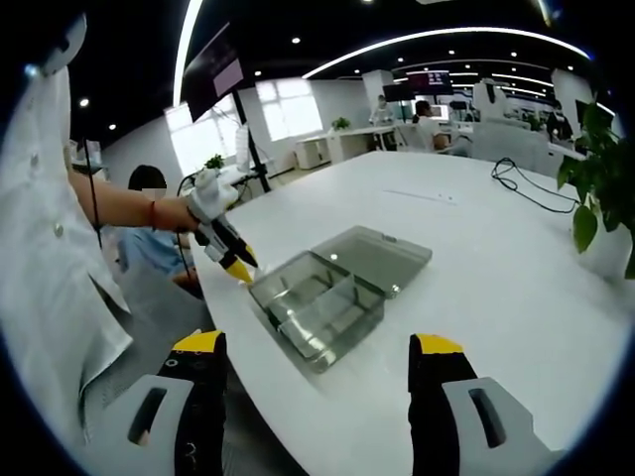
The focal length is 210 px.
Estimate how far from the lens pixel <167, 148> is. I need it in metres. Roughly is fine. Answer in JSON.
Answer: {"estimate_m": 3.55}
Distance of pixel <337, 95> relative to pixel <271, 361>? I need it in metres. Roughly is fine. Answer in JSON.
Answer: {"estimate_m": 6.80}
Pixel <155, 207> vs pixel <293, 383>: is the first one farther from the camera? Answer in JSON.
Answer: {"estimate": true}
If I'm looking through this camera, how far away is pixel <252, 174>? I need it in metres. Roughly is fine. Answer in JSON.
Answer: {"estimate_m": 0.92}
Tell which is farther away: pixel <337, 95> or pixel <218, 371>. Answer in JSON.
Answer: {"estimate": "pixel <337, 95>"}
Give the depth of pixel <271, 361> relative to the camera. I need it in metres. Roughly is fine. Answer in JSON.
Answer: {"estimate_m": 0.23}
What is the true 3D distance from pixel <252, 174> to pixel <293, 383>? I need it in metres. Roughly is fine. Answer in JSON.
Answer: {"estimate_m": 0.91}
